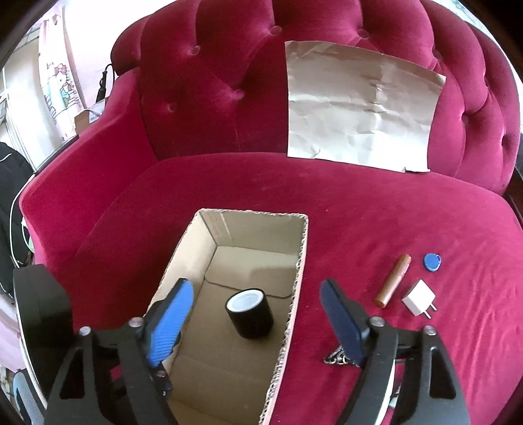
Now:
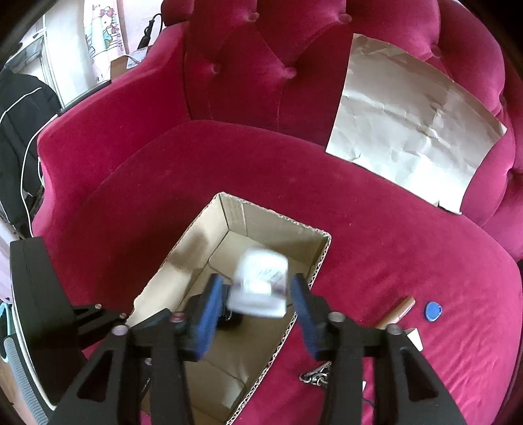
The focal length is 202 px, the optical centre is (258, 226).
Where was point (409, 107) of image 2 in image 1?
[352, 92]
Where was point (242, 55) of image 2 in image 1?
[193, 88]
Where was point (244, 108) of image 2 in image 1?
[205, 137]
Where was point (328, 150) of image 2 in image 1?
[289, 154]
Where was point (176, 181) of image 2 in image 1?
[158, 216]
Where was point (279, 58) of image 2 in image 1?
[227, 83]
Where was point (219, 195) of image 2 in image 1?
[199, 212]
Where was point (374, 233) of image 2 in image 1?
[352, 212]
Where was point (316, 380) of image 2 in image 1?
[341, 359]
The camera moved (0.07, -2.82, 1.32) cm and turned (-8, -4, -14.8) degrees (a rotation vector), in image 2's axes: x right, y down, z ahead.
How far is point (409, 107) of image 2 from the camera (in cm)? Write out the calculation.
In image 1: (352, 92)
Lens distortion: too large to triangulate
Estimated depth ≈ 21.7 cm
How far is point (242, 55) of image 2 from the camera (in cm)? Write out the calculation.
In image 1: (193, 88)
Lens distortion: too large to triangulate
Estimated depth ≈ 31.2 cm
